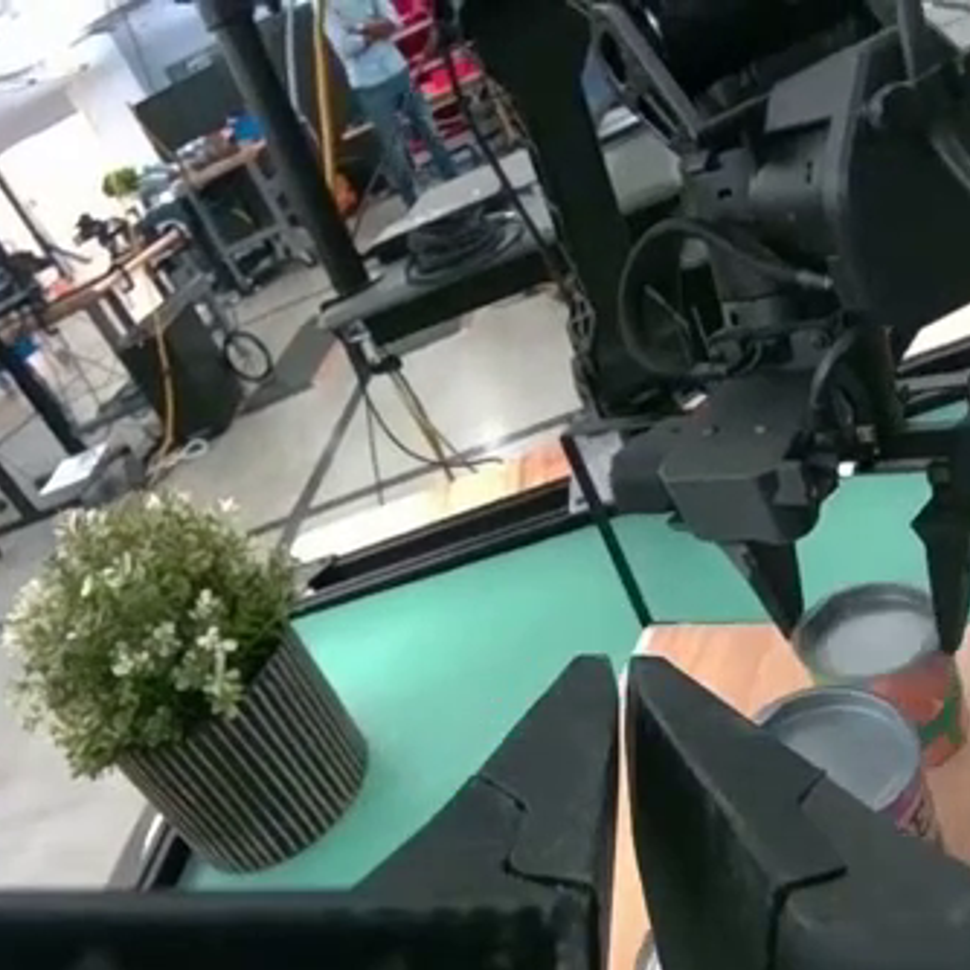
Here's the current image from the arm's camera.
(1) Is the potted plant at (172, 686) over 80 mm across? (yes/no)
Solution: Yes
(2) Which way does the potted plant need to move, left or right, to be horizontally centred in the photo?
Solution: Right
